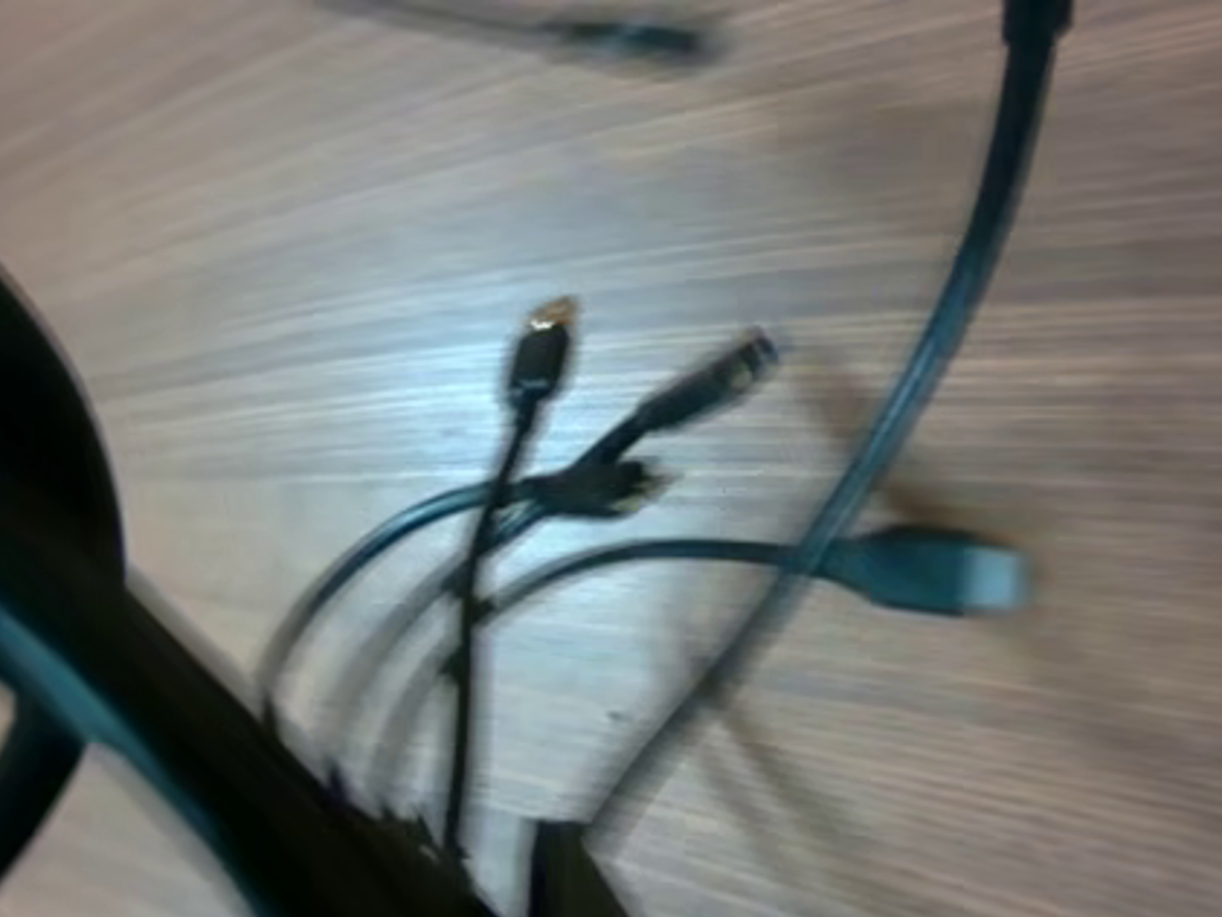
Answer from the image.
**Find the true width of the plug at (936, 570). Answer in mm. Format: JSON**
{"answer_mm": 21}

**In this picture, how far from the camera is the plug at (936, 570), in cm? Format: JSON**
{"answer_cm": 22.9}

